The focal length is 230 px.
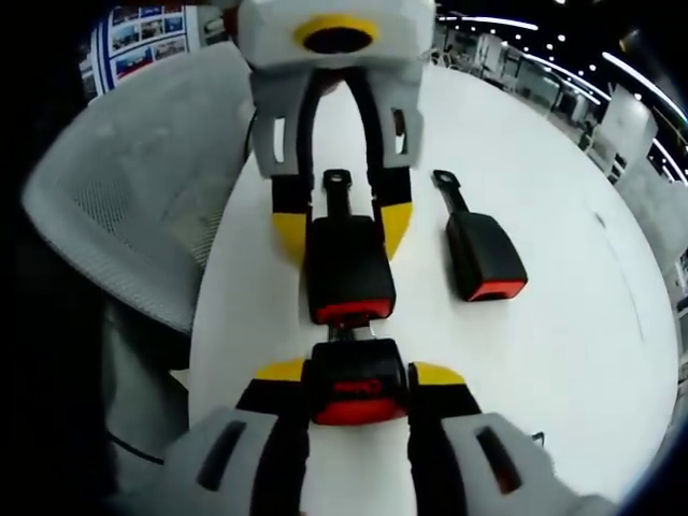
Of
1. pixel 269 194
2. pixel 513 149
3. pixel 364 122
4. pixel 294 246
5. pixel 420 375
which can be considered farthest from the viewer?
pixel 513 149

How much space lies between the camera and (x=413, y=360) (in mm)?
133

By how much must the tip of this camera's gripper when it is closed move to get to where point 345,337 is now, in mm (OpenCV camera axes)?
(-7, -18, 7)

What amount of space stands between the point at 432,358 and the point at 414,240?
97mm

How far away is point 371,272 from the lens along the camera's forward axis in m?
0.133

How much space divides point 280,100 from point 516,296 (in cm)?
22.3

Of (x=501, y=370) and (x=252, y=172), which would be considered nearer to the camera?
(x=501, y=370)

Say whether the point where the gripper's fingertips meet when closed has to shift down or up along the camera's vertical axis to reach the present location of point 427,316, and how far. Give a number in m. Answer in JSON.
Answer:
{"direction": "up", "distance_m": 0.025}

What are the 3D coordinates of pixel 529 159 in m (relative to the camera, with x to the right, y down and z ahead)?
(0.352, -0.206, 0.311)

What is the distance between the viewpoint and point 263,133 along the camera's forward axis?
102mm

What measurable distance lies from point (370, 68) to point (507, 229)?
0.206m

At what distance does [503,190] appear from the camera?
0.238m

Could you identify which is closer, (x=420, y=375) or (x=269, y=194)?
(x=420, y=375)

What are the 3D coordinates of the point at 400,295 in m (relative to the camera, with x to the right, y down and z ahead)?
(0.035, 0.022, 0.159)

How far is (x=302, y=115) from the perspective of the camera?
0.333 ft

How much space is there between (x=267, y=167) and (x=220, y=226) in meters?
0.110

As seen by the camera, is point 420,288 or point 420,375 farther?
point 420,288

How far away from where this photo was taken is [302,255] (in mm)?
148

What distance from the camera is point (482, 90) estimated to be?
66.7 centimetres

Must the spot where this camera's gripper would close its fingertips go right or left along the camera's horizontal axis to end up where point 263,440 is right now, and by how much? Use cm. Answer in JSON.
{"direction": "left", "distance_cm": 2.8}

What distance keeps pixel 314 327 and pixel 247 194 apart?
6.23 inches

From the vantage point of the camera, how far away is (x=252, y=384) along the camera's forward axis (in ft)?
0.251

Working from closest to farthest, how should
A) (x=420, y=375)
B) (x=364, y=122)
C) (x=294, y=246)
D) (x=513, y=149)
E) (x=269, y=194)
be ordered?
(x=420, y=375), (x=364, y=122), (x=294, y=246), (x=269, y=194), (x=513, y=149)

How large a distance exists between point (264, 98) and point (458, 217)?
0.162m

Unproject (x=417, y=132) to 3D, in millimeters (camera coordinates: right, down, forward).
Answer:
(38, -75, 110)

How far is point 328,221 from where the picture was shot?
0.157m

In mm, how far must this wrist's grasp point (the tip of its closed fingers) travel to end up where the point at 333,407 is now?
35
